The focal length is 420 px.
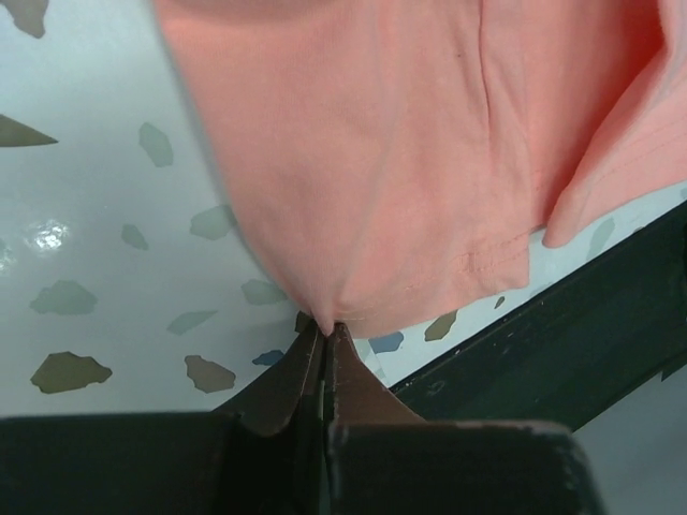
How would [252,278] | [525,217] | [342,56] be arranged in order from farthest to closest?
[525,217]
[252,278]
[342,56]

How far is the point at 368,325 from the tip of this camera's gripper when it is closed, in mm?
16

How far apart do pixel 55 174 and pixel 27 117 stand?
0.013 metres

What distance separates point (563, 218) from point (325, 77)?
0.360ft

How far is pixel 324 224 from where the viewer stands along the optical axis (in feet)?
0.424

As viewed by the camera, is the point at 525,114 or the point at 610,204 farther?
the point at 610,204

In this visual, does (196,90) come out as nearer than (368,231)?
Yes

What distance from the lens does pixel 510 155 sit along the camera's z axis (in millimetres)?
150

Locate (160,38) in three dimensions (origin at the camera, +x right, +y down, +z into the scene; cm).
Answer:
(-4.5, -5.3, 9.8)

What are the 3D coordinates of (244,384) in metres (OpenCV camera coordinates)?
(-0.038, 0.044, 0.150)

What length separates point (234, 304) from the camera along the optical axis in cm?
13.5

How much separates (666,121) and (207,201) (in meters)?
0.181

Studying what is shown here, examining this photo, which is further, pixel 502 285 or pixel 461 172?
pixel 502 285

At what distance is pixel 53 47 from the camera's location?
0.092 meters

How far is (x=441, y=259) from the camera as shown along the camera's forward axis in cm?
15.6

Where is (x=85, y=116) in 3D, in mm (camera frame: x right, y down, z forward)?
(-63, -35, 99)

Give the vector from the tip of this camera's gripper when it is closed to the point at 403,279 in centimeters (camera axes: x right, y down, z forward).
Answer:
(2.7, -1.8, 0.3)

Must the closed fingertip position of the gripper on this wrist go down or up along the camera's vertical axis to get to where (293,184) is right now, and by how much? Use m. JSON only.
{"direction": "up", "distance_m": 0.047}

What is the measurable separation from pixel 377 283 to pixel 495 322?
7.2 cm

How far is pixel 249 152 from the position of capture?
115 millimetres

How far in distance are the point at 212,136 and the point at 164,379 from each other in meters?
0.080

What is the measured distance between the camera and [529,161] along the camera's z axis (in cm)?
15.5

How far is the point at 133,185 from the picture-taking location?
0.109 meters

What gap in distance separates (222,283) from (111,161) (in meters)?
0.046

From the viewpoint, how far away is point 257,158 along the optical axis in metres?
0.116

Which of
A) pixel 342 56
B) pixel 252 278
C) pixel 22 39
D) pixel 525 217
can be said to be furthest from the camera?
pixel 525 217

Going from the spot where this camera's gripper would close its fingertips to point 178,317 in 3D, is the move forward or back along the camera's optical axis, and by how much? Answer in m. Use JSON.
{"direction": "back", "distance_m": 0.019}
